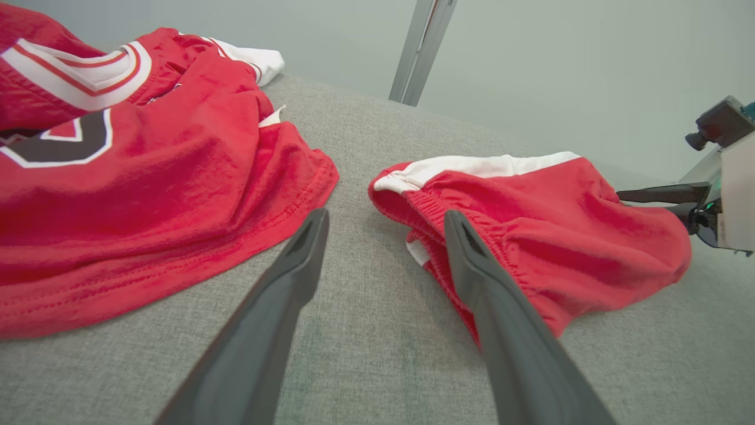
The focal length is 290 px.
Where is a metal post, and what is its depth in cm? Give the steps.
Location: (422, 47)
Endpoints: (405, 44), (436, 54)
Size in the image = √((436 - 405)² + (54 - 44)²) = 33 px
Real size ≈ 7.5 cm
Distance from the camera = focal length · real size / size in the image = 290 · 7.5 / 33 = 65.9 cm
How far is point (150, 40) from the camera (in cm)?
27.3
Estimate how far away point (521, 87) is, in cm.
69.8
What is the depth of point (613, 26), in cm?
60.7
